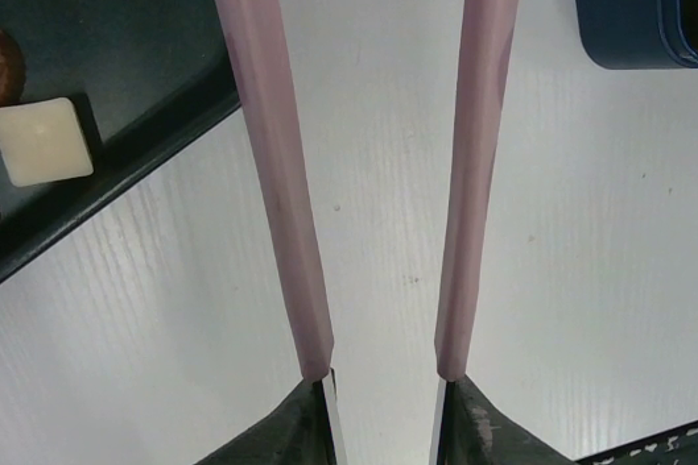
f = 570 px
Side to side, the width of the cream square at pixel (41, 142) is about 2.7 cm.
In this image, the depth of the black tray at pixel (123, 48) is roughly 21.1 cm.
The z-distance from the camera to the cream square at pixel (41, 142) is 19.9 cm.
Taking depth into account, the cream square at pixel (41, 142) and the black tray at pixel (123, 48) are 4.7 cm apart.
